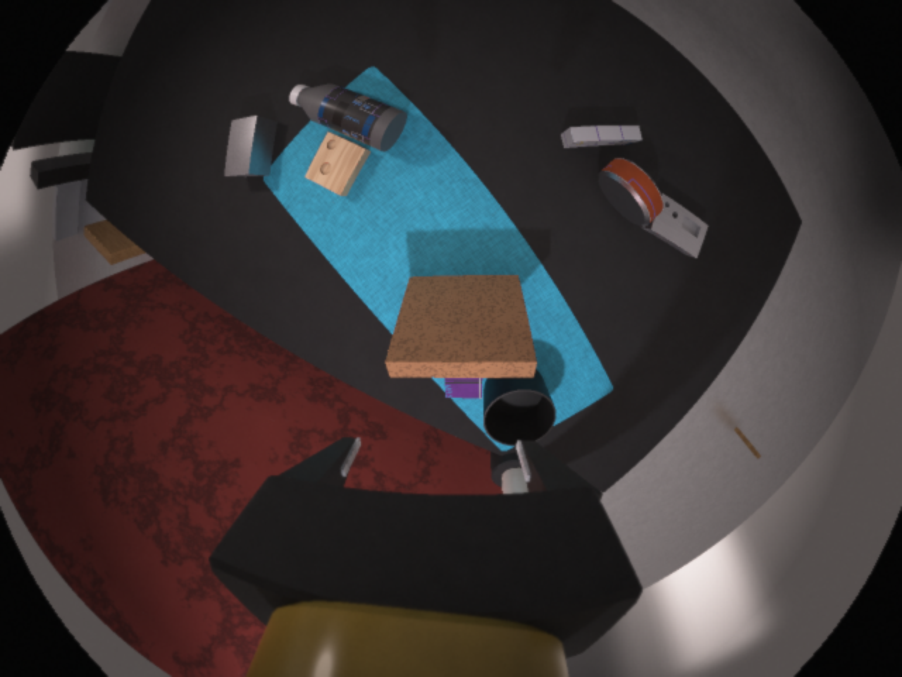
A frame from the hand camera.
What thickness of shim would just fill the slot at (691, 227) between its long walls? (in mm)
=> approximately 18 mm
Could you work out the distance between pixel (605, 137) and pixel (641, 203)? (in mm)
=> approximately 93 mm
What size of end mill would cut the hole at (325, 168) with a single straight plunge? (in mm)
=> approximately 17 mm
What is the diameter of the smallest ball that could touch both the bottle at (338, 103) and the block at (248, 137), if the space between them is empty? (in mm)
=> approximately 44 mm
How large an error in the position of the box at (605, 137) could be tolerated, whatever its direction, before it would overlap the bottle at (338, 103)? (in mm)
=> approximately 190 mm
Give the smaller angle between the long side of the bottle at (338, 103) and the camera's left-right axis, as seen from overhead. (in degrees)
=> approximately 31 degrees
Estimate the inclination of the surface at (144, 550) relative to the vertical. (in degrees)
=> approximately 0 degrees
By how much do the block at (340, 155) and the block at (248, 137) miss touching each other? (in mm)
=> approximately 77 mm
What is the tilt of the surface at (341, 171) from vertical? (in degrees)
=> approximately 89 degrees
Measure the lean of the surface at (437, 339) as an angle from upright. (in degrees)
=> approximately 19 degrees
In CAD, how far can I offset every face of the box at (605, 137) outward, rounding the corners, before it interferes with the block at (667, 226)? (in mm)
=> approximately 74 mm
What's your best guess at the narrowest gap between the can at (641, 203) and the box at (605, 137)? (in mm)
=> approximately 23 mm
